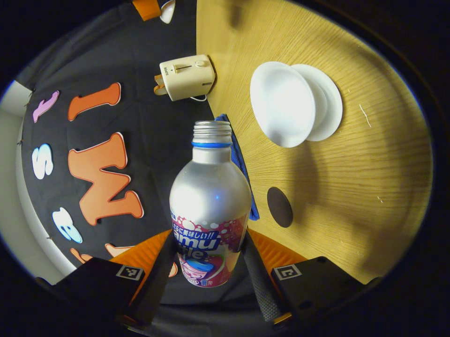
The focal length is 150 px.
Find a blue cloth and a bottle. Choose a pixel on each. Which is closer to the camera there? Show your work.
Blue cloth: pixel (236, 152), depth: about 39.1 cm
Bottle: pixel (211, 195), depth: about 8.9 cm
Depths: 8.9 < 39.1
Answer: bottle
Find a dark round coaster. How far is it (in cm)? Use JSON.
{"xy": [280, 207], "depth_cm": 25.4}
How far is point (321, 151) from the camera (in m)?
0.126
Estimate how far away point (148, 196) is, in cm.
47.8
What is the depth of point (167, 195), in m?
0.490
